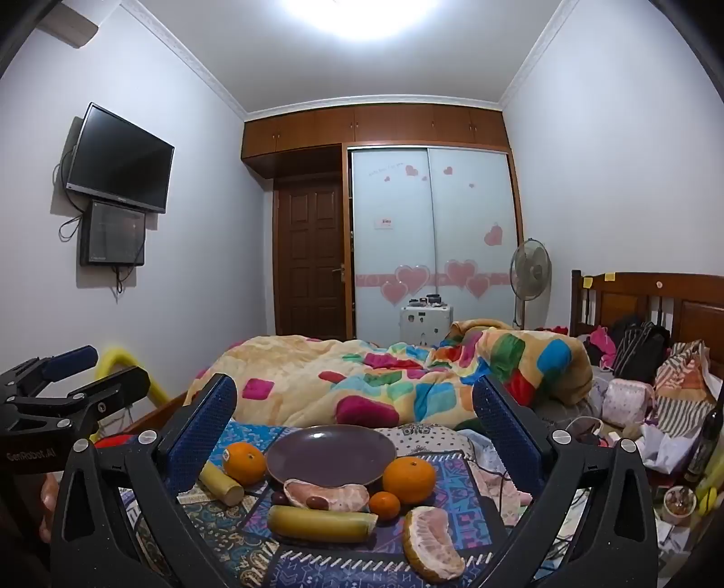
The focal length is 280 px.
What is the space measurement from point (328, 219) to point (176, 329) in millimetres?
1921

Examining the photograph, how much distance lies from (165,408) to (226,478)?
592 mm

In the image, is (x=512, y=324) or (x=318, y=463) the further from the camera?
(x=512, y=324)

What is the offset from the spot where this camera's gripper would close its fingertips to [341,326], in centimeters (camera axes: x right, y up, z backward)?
(-12.7, -23.7, -277.9)

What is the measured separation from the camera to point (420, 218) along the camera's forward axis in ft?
7.249

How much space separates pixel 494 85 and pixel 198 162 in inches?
100.15

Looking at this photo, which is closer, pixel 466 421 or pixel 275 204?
pixel 466 421

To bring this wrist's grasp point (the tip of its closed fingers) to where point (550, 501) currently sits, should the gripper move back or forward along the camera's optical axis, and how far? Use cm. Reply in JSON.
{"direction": "back", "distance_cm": 9.1}

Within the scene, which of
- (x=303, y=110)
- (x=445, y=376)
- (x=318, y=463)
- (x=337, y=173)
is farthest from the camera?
(x=337, y=173)

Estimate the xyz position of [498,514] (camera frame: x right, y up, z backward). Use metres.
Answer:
(0.171, -0.254, -0.225)

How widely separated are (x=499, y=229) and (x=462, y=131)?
95.6 cm

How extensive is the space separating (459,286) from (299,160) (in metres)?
1.911

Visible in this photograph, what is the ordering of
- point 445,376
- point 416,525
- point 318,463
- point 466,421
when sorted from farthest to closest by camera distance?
point 445,376 → point 466,421 → point 318,463 → point 416,525

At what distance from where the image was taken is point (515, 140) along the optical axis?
1886mm

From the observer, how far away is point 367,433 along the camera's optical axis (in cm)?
43.7

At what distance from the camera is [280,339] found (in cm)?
115.7

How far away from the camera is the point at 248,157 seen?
2.302 m

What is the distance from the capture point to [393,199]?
2.232 m

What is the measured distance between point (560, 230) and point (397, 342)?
5.065ft

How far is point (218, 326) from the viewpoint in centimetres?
204.2

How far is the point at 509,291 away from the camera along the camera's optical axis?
83.38 inches

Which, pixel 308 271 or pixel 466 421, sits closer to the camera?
pixel 466 421

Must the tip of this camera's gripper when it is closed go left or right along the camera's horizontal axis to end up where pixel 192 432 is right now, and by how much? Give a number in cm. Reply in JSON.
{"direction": "left", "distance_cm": 5.7}

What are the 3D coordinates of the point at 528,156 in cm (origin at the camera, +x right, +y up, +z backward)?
(141.9, 117.0, -173.3)

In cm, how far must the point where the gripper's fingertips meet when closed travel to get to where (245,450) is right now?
28.8

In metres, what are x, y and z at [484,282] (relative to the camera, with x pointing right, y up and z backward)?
(1.083, 0.142, -2.151)

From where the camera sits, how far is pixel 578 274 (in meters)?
1.285
